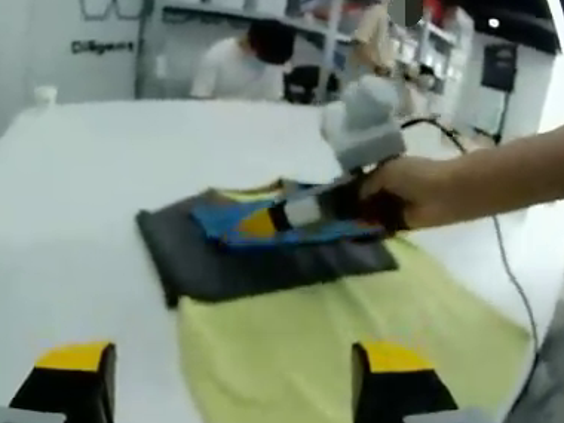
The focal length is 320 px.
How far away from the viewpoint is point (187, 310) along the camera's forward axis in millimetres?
251

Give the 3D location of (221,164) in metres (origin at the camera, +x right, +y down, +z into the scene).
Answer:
(-0.109, -0.087, 0.568)

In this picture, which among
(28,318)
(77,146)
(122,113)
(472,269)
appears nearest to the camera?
(28,318)

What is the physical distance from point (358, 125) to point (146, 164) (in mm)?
390

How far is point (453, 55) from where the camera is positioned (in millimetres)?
3954

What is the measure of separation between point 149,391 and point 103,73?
266.2 cm

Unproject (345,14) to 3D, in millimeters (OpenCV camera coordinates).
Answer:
(774, -2152, 2966)

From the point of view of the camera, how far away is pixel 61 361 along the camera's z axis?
7.6cm

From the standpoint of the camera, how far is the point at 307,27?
92.12 inches

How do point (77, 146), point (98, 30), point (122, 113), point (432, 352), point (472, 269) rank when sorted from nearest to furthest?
point (432, 352)
point (472, 269)
point (77, 146)
point (122, 113)
point (98, 30)

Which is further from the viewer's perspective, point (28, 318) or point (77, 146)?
point (77, 146)

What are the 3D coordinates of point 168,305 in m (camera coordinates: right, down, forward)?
(-0.099, 0.084, 0.261)

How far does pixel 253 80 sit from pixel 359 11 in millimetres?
2531

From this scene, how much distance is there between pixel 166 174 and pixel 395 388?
48.1 cm

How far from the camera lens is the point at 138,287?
269 mm

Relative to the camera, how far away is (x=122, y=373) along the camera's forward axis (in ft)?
0.62

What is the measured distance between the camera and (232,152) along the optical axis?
0.63m

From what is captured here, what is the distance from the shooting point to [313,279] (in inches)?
13.01

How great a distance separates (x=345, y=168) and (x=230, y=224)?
163 millimetres

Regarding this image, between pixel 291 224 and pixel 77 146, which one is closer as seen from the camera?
pixel 291 224

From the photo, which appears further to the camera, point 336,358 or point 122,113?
point 122,113

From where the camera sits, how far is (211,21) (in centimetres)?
240.7

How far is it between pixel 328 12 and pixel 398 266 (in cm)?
290.0
